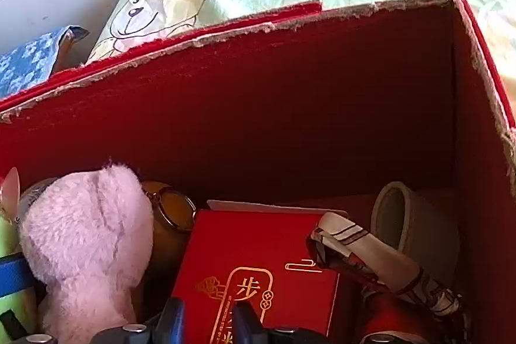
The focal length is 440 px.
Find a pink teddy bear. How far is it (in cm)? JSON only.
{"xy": [88, 243], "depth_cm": 17.7}
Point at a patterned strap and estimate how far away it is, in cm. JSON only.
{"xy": [382, 266], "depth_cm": 14.0}
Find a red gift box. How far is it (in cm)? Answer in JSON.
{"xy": [253, 284], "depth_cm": 19.8}
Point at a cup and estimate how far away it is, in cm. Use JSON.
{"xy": [411, 219], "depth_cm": 17.7}
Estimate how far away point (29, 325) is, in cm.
20.6
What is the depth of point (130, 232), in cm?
18.3
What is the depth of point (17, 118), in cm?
22.6
